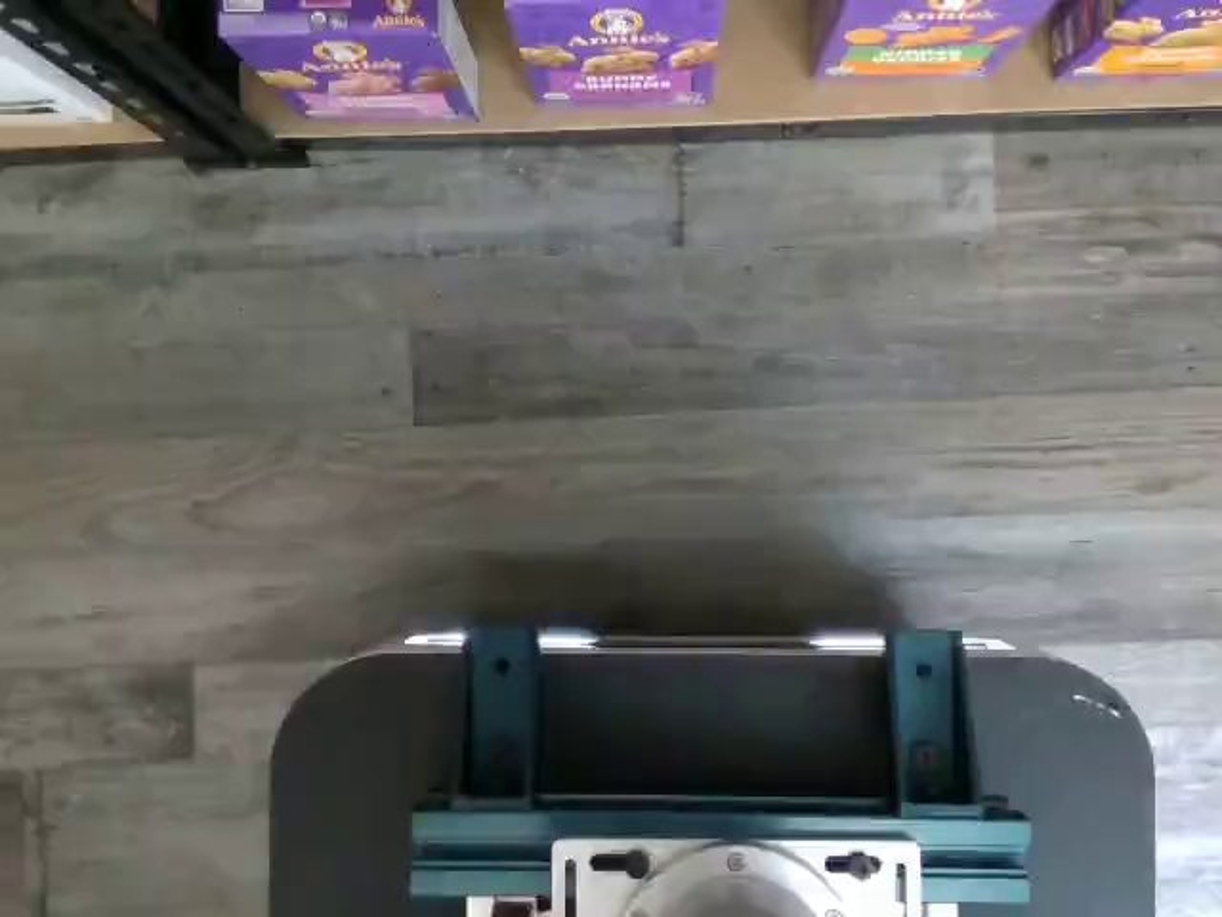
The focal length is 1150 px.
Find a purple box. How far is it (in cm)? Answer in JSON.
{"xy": [587, 52], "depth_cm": 79.6}
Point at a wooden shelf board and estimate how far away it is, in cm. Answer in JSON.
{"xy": [766, 85], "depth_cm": 91.9}
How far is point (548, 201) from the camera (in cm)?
99.1
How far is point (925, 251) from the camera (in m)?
0.981
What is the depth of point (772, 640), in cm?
72.2
